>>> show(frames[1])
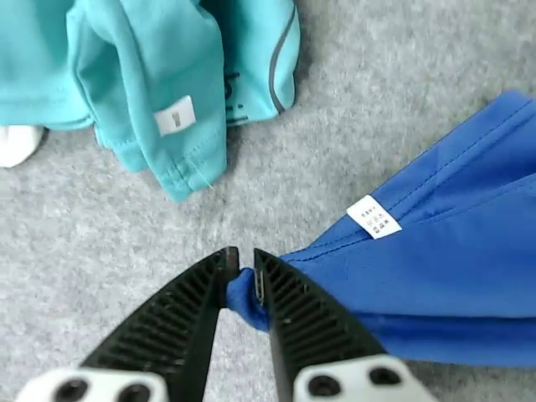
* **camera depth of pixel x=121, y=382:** 0.074m
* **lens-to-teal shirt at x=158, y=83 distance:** 0.148m
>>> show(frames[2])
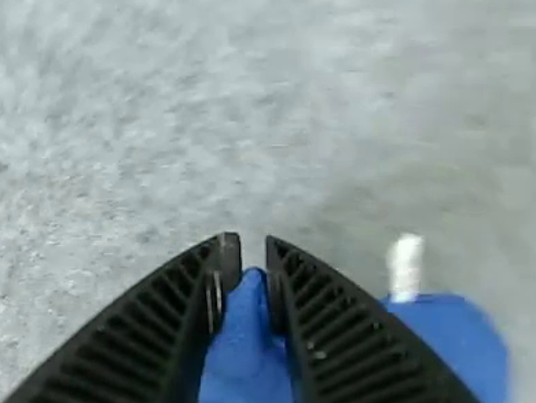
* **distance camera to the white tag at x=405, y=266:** 0.242m
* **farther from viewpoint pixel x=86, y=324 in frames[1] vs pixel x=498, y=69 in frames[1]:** pixel x=86, y=324 in frames[1]
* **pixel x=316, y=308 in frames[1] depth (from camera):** 0.100m
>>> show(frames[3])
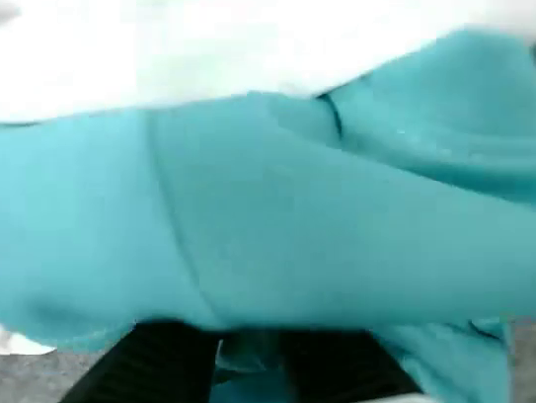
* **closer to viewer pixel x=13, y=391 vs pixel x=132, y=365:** pixel x=132, y=365
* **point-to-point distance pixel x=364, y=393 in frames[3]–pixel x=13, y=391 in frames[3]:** 0.138m
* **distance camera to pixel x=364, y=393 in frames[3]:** 0.082m
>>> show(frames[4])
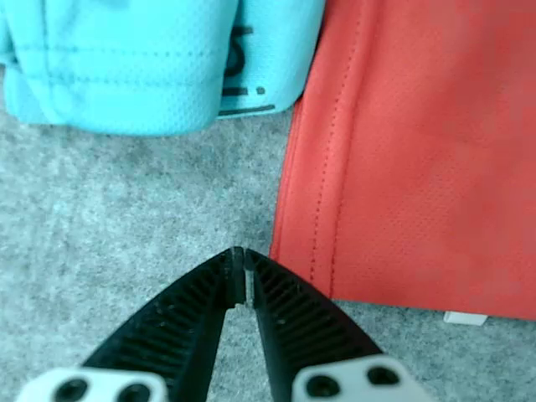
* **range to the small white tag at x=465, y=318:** 0.138m
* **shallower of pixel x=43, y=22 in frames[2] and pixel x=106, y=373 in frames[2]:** pixel x=106, y=373 in frames[2]
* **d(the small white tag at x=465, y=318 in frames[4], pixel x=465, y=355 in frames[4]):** 0.016m
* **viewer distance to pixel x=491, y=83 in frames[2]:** 0.227m
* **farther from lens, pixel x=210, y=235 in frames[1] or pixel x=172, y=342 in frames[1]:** pixel x=210, y=235 in frames[1]
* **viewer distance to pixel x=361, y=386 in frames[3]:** 0.083m
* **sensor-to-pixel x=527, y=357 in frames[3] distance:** 0.155m
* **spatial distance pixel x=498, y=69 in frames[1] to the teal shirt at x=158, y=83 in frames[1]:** 0.153m
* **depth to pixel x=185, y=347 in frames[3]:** 0.096m
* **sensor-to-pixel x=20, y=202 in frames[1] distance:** 0.219m
